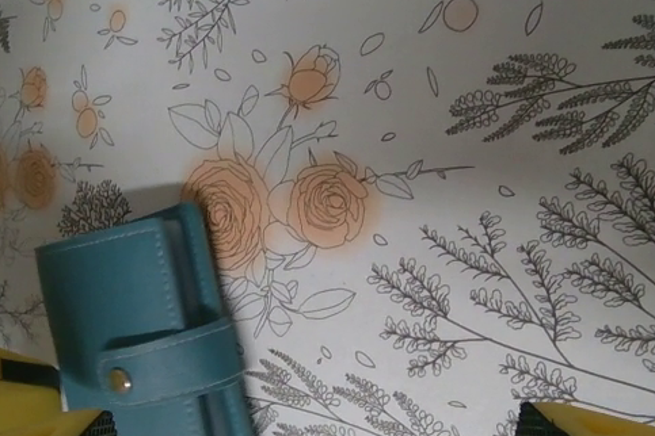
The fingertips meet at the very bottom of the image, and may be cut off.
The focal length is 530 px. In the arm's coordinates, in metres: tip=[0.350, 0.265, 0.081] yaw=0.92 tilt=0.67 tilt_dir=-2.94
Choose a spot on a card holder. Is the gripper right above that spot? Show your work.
Card holder: pixel (130, 310)
Where the gripper would land: (433, 348)
Error right in the image ≈ -0.097 m
Error up in the image ≈ 0.007 m
Image right, in the arm's axes = (cos(yaw), sin(yaw)) = (cos(0.92), sin(0.92)) = (0.606, 0.796)
Image up, in the arm's axes = (-sin(yaw), cos(yaw)) = (-0.796, 0.606)
Move = error right · image right + error up · image up = -0.097 · (0.606, 0.796) + 0.007 · (-0.796, 0.606) = (-0.064, -0.073) m
Target = tip + move = (0.350, 0.265) + (-0.064, -0.073) = (0.286, 0.192) m
Length of the move = √((-0.064)² + (-0.073)²) = 0.097 m
Lined up (within 0.02 m)? 0.097 ≥ 0.02, so no
